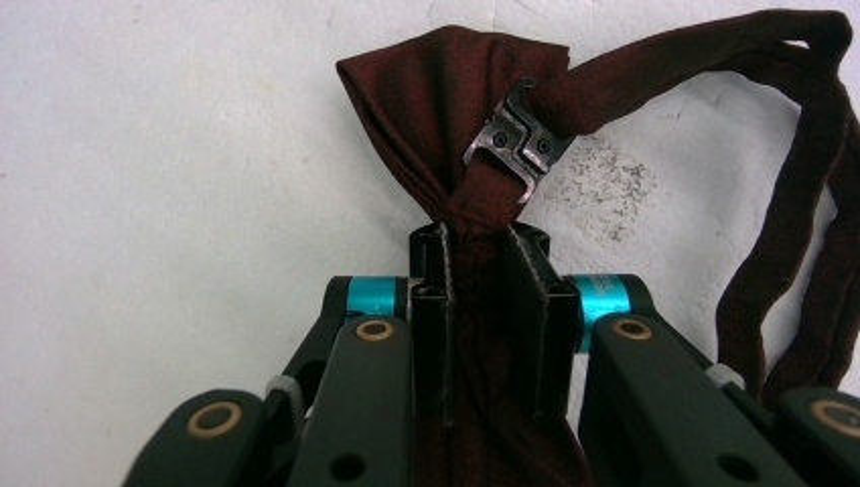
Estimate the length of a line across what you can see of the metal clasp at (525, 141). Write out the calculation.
Actual size: about 1.7 cm
Edge pixels: (492, 116), (555, 164)
Size in pixels = sqrt((555 - 492)^2 + (164 - 116)^2) = 79 px
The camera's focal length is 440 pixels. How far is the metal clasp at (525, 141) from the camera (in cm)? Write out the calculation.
Depth = focal length * actual size / size in pixels = 440 * 1.7 / 79 = 9.5 cm
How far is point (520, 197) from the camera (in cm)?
9.4
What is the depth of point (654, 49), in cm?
8.8
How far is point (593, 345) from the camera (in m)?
0.07
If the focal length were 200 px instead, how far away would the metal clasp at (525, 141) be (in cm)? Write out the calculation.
Depth = focal length * actual size / size in pixels = 200 * 1.7 / 79 = 4.3 cm
